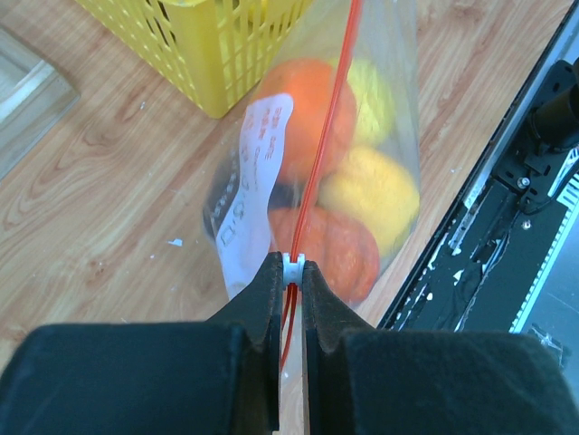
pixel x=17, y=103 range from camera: 32.5 cm
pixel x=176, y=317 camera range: 35.7 cm
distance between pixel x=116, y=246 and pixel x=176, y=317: 9.7 cm
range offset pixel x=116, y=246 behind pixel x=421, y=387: 33.2 cm
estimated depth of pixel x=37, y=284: 34.7 cm
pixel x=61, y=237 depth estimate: 35.8 cm
